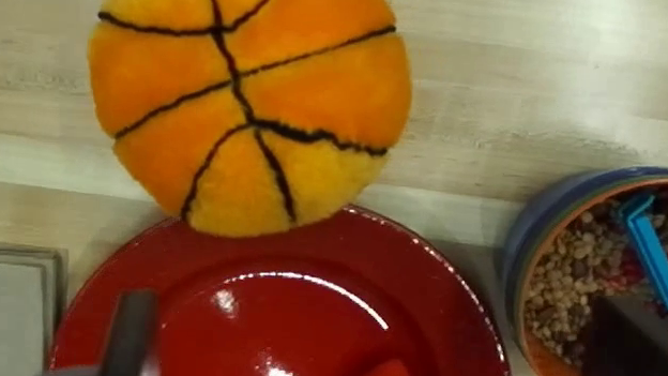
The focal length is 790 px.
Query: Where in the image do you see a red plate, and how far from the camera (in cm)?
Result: <231, 332>, 42.7 centimeters
